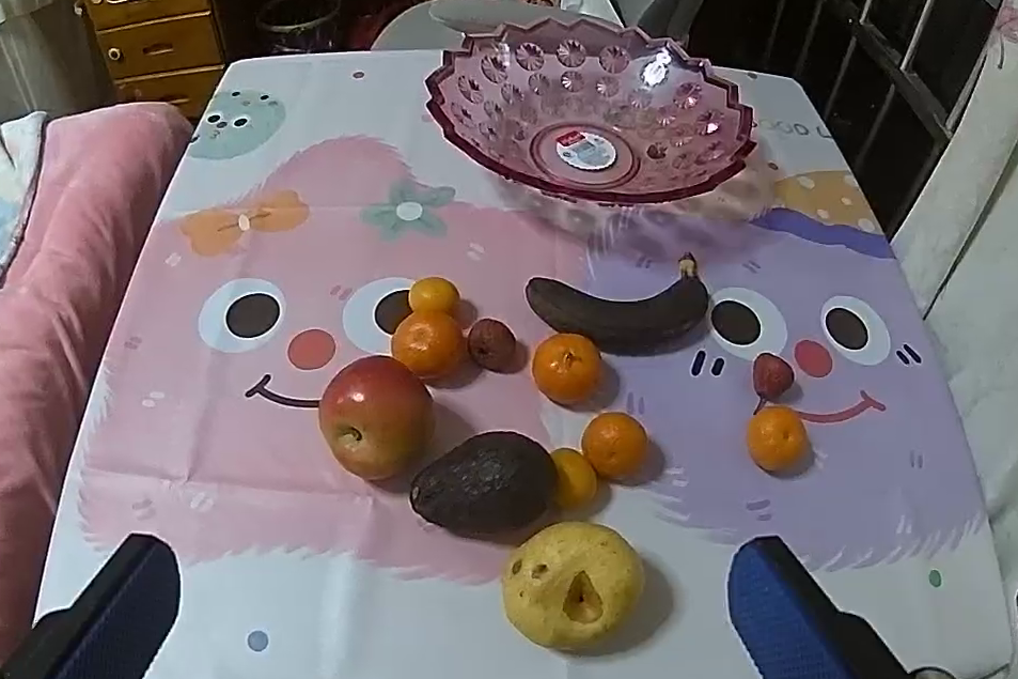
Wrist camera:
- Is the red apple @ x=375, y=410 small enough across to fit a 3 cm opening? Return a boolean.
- False
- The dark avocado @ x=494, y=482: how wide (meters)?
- 0.055 m.
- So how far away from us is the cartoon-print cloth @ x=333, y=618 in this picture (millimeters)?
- 351 mm.
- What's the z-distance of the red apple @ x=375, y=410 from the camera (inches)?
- 14.1 in.
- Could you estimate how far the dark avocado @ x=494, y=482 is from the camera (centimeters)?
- 34.0 cm.
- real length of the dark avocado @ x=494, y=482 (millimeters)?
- 79 mm.
